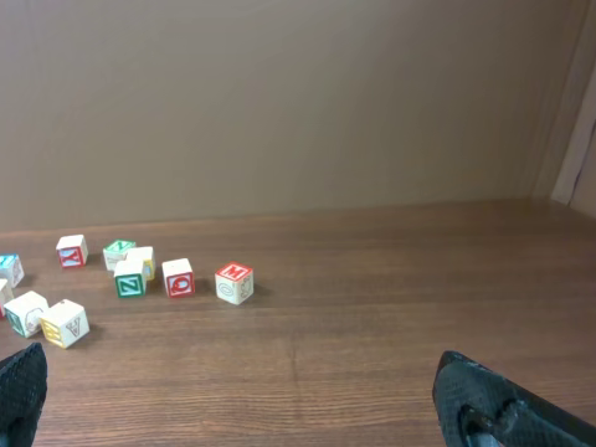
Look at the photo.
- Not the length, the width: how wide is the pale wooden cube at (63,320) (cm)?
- ~4.5 cm.
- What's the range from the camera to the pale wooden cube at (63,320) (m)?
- ~0.370 m.
